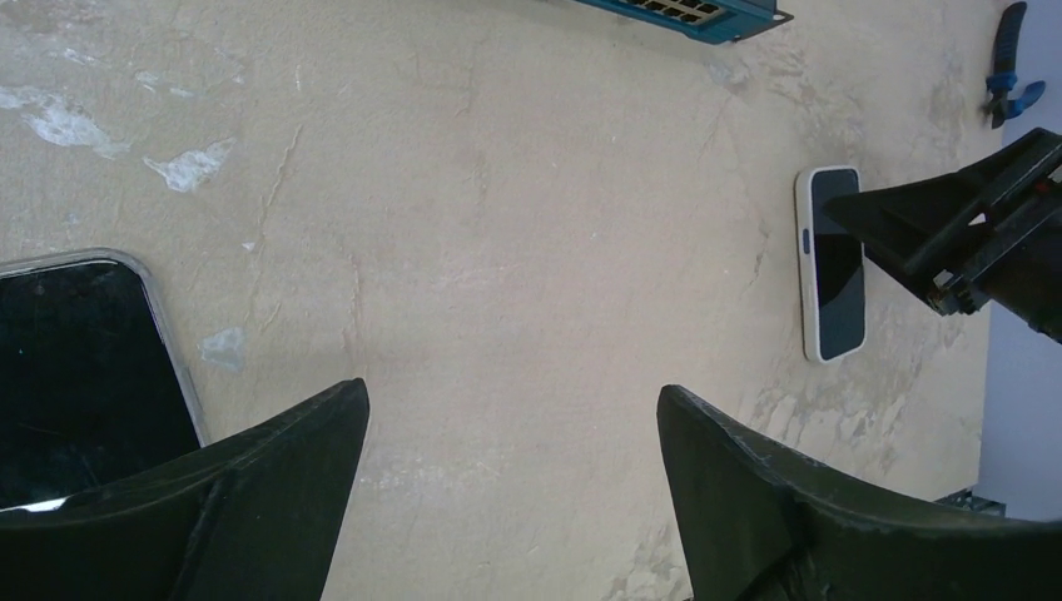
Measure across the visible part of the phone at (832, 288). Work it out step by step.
Physical size ≈ 15.3 cm
Edge pixels: (826, 168), (837, 359)
Apparent size = √((837 - 826)² + (359 - 168)²) = 191 px
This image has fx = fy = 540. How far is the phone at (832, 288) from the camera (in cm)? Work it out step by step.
Depth = focal length × physical size / apparent size = 540 × 15.3 / 191 = 43.3 cm
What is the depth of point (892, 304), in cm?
49.5
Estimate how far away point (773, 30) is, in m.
0.382
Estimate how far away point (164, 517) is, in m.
0.068
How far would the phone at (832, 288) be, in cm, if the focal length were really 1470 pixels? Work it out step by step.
Depth = focal length × physical size / apparent size = 1470 × 15.3 / 191 = 117.8 cm
